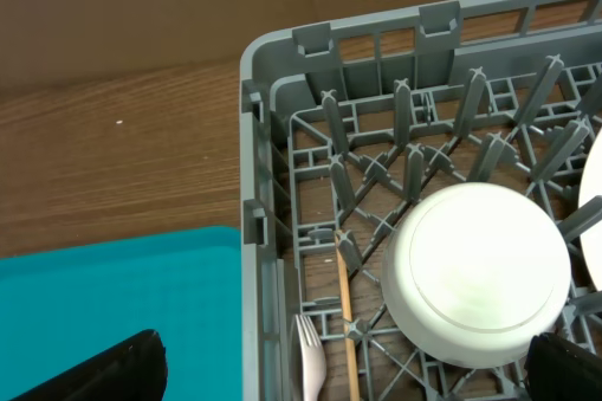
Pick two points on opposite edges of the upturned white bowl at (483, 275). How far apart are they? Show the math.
Actual size: about 10.9 cm
Edge pixels: (412, 341), (539, 208)
Size in pixels = sqrt((539 - 412)^2 + (341 - 208)^2) = 184 px
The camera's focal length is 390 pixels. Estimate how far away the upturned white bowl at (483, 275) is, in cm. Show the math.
Depth = focal length * actual size / size in pixels = 390 * 10.9 / 184 = 23.1 cm
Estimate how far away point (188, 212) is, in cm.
36.0
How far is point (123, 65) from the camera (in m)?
0.420
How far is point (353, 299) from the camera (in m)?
0.310
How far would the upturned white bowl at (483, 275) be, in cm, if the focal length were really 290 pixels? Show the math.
Depth = focal length * actual size / size in pixels = 290 * 10.9 / 184 = 17.2 cm
